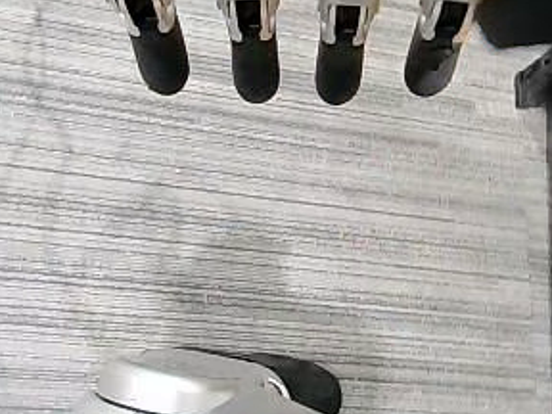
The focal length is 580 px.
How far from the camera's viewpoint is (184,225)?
601 millimetres

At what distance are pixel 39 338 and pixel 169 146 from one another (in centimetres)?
22.5

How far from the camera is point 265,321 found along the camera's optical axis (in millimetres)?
598

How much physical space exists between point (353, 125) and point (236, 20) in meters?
0.52

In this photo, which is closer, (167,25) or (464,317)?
(167,25)

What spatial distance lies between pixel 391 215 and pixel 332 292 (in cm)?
11.3

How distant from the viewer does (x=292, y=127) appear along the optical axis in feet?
2.13

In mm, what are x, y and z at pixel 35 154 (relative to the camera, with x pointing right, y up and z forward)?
(-240, 53, 587)

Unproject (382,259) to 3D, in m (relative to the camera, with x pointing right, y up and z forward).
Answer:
(0.118, -0.058, 0.638)

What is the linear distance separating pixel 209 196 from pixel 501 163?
354 millimetres

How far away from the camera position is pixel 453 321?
640 millimetres

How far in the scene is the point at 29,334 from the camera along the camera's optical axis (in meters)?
0.55

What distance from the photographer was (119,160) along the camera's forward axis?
1.976 feet

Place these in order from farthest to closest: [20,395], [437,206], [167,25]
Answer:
[437,206], [20,395], [167,25]

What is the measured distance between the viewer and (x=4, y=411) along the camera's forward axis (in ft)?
1.75

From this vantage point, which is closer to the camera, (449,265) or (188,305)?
(188,305)

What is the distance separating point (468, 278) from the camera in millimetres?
655

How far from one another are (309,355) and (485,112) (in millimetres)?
367

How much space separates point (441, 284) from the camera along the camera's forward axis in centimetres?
64.6

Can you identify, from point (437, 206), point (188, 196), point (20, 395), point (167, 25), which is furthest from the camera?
point (437, 206)

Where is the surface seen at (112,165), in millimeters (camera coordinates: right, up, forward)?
(-167, 42, 599)

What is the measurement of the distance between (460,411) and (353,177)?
27.5 centimetres
